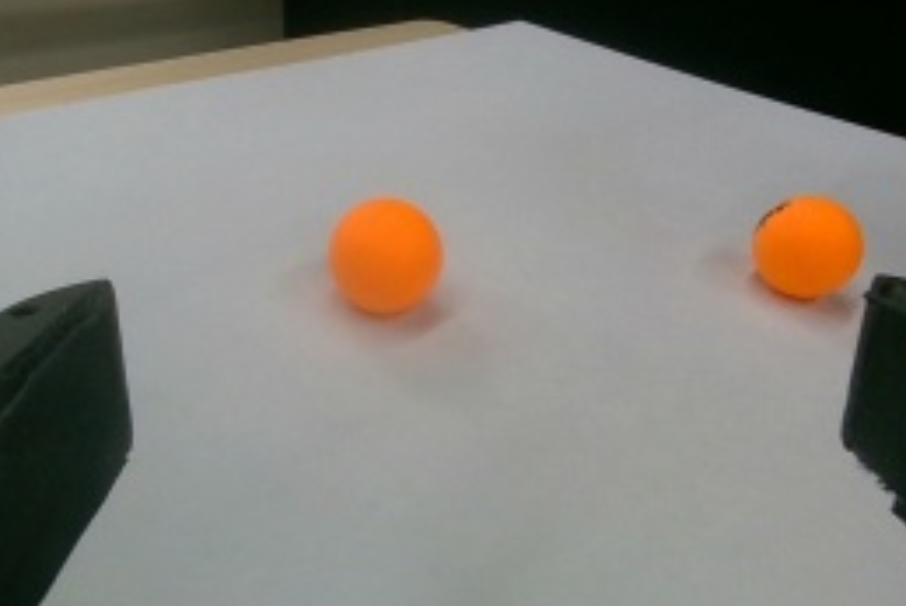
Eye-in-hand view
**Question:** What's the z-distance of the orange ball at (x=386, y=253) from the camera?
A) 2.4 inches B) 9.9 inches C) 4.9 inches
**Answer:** B

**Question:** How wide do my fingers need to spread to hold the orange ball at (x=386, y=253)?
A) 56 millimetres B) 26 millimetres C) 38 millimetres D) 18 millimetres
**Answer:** C

